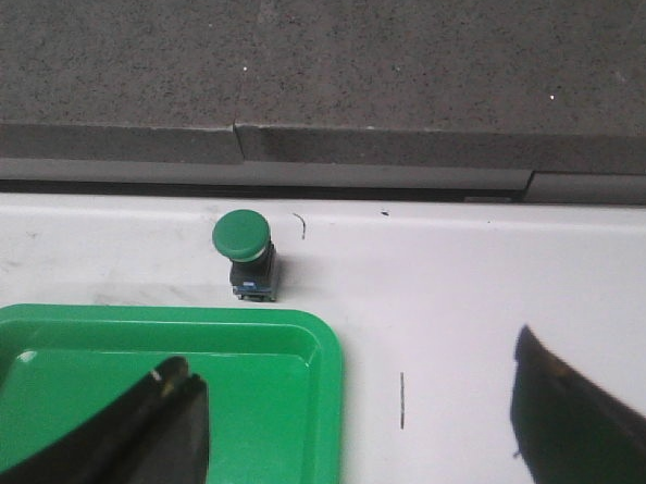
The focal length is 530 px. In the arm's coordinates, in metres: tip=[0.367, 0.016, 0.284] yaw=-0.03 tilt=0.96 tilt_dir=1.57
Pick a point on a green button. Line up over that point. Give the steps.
Green button: at (240, 233)
Spot straight below the gripper: below the image
Error right in the image ≈ -0.082 m
Error up in the image ≈ 0.168 m
Image right, in the arm's axes = (cos(yaw), sin(yaw)) = (cos(-0.03), sin(-0.03)) = (1.000, -0.030)
Image up, in the arm's axes = (-sin(yaw), cos(yaw)) = (0.030, 1.000)
Move = error right * image right + error up * image up = -0.082 * (1.000, -0.030) + 0.168 * (0.030, 1.000) = (-0.077, 0.170) m
Goal = tip + move = (0.367, 0.016) + (-0.077, 0.170) = (0.290, 0.186) m
Length of the move = sqrt((-0.077)^2 + 0.170^2) = 0.187 m
Lined up before the move (within 0.02 m)? 0.187 >= 0.02, so no
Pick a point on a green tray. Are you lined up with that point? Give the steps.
Green tray: at (269, 363)
Spot straight below the gripper: below the image
Error right in the image ≈ -0.073 m
Error up in the image ≈ 0.108 m
Image right, in the arm's axes = (cos(yaw), sin(yaw)) = (cos(-0.03), sin(-0.03)) = (1.000, -0.030)
Image up, in the arm's axes = (-sin(yaw), cos(yaw)) = (0.030, 1.000)
Move = error right * image right + error up * image up = -0.073 * (1.000, -0.030) + 0.108 * (0.030, 1.000) = (-0.070, 0.110) m
Goal = tip + move = (0.367, 0.016) + (-0.070, 0.110) = (0.297, 0.126) m
Length of the move = sqrt((-0.070)^2 + 0.110^2) = 0.130 m
Lined up (within 0.02 m)? 0.130 >= 0.02, so no
